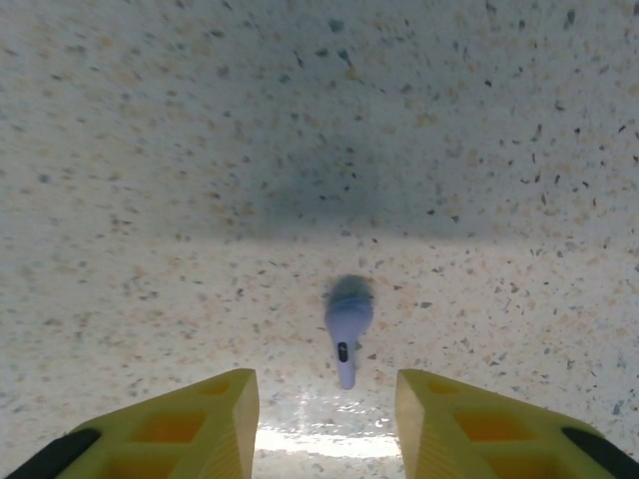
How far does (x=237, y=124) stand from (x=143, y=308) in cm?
7.3

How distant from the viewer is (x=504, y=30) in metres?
0.12

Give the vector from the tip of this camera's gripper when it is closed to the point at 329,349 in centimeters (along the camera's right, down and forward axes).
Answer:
(0.2, 0.3, 4.7)

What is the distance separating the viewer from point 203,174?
0.429ft

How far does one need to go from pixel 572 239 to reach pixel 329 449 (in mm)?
115

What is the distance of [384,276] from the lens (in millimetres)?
135

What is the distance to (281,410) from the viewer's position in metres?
0.14

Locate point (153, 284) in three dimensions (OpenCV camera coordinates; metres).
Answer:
(-0.059, 0.015, 0.138)

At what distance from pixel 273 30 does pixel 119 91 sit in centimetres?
5.4

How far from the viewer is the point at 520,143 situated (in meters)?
0.13

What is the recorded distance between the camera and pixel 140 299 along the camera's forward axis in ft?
0.46

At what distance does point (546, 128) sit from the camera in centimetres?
12.5

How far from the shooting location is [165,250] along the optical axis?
0.14 metres

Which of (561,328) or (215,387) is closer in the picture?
(215,387)

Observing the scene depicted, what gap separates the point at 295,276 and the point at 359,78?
2.71 inches

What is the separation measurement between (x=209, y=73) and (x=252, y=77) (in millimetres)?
14

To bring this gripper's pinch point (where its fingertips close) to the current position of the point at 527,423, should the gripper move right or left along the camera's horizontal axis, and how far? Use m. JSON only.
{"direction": "right", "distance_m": 0.033}

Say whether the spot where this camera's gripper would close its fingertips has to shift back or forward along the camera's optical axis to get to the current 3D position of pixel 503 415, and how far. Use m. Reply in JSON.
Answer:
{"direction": "back", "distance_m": 0.024}

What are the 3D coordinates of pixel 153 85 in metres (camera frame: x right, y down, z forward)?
(-0.055, -0.052, 0.126)

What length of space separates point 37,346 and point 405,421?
5.38 inches

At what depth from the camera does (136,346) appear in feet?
0.47

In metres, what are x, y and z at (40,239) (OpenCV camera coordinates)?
(-0.099, -0.001, 0.136)

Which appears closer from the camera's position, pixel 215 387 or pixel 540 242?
pixel 215 387

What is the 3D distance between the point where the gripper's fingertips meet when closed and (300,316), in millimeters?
47
